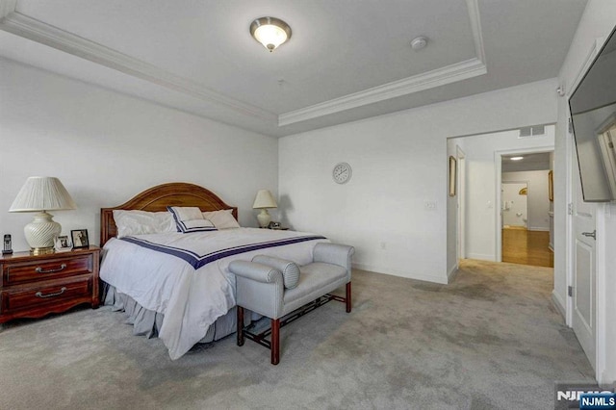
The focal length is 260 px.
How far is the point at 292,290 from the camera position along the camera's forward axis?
2006 millimetres

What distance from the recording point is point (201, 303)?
1.90 metres

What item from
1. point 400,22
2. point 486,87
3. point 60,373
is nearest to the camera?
point 60,373

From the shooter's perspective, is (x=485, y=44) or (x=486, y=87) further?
(x=486, y=87)

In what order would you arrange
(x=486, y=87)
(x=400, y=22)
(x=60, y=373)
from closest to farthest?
1. (x=60, y=373)
2. (x=400, y=22)
3. (x=486, y=87)

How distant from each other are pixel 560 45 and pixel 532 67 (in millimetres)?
375

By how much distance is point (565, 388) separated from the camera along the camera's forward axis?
62.6 inches

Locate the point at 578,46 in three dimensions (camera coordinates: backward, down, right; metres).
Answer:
(-2.11, -1.28, 2.19)

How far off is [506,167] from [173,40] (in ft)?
35.0

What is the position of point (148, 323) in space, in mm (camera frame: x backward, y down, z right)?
(-2178, 990, -1326)

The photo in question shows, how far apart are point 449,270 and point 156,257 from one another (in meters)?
3.76

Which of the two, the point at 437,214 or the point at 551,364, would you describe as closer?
the point at 551,364

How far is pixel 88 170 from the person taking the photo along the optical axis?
3115mm

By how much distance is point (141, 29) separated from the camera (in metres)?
2.30

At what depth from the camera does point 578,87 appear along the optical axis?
5.06 ft

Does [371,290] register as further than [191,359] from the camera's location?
Yes

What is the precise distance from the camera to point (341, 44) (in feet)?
8.35

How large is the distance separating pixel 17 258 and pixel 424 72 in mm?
4538

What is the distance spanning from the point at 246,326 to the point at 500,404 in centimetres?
181

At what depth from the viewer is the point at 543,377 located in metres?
1.68

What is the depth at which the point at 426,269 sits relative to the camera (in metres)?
3.76

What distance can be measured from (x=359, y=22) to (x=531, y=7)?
125cm

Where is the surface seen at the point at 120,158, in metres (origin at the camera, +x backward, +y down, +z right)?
(-3.37, -0.60, -2.41)
